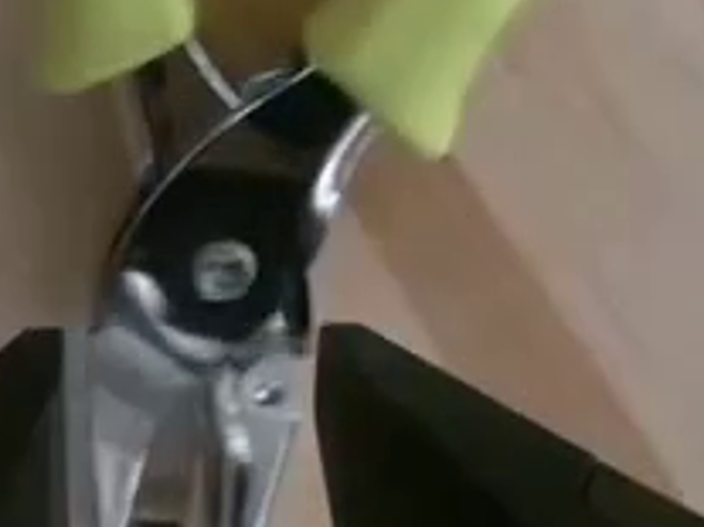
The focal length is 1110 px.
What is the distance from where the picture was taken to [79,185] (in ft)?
0.40

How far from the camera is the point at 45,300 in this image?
0.408 ft

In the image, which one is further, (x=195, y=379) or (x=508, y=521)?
(x=195, y=379)

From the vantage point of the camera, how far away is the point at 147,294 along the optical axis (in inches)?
4.46

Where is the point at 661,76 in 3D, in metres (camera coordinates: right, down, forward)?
(0.032, -0.021, 0.128)

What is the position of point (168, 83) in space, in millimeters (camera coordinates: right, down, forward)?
(-19, -18, 109)

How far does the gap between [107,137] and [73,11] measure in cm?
2.1

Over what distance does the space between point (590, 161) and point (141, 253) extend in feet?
0.17

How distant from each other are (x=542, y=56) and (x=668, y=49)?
0.52 inches

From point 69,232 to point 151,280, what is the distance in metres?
0.02

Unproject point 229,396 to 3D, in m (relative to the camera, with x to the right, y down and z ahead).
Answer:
(-0.014, 0.014, 0.120)

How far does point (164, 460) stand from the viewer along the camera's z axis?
12.3cm

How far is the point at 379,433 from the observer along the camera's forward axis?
0.09m

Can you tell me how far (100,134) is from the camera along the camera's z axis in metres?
0.12

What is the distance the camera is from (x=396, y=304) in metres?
0.13

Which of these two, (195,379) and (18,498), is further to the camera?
(195,379)

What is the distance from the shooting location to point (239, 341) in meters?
0.12

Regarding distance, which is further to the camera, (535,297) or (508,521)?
(535,297)

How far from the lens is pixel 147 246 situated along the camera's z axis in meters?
0.11
